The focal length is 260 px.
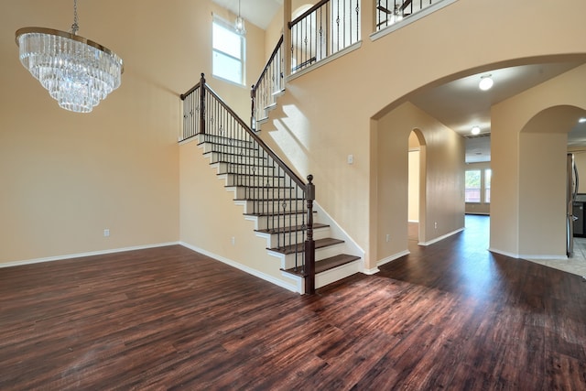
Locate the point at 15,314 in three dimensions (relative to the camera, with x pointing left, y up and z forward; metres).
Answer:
(2.64, -1.13, 2.43)

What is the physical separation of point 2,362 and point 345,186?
378 cm

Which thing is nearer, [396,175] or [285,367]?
[285,367]

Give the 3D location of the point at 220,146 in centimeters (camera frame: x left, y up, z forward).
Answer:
(143, 96, 505)

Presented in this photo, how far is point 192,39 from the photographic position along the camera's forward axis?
5.97 meters

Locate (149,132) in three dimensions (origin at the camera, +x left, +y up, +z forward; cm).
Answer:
(295, 130, 527)

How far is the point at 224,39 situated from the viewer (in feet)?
22.2

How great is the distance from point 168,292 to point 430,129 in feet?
19.2

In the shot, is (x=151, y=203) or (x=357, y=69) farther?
(x=151, y=203)

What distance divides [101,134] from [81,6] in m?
2.17

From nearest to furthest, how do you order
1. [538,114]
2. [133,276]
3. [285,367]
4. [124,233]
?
1. [285,367]
2. [133,276]
3. [538,114]
4. [124,233]

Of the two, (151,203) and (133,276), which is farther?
(151,203)

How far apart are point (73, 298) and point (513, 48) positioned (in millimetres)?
5121

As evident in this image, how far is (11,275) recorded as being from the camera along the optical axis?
3.52 m

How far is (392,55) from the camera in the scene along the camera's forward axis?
3.31 meters

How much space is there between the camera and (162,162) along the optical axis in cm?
544

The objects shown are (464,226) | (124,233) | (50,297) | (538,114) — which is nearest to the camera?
(50,297)

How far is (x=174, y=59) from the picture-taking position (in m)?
5.65

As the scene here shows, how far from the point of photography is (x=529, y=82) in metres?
3.97

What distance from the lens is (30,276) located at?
11.3 ft

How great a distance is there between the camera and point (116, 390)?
153cm

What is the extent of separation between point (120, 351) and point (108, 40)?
535 cm

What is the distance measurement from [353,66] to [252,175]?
2.31 m
